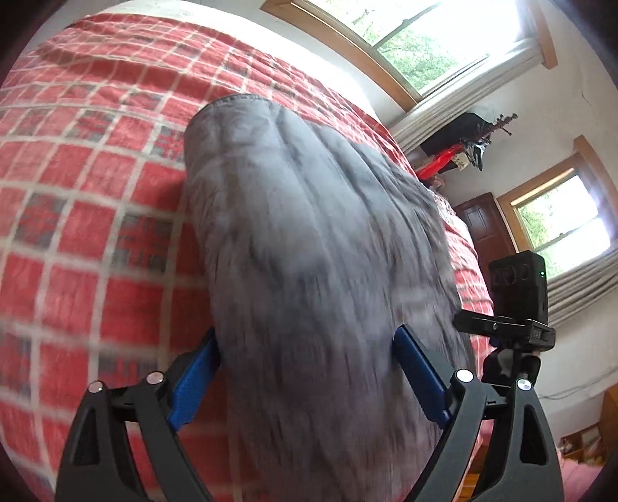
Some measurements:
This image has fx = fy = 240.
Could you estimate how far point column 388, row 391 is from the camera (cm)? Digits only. 9.4
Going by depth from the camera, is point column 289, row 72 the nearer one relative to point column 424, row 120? yes
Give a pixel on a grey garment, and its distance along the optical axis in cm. column 309, row 239, 10.3 cm
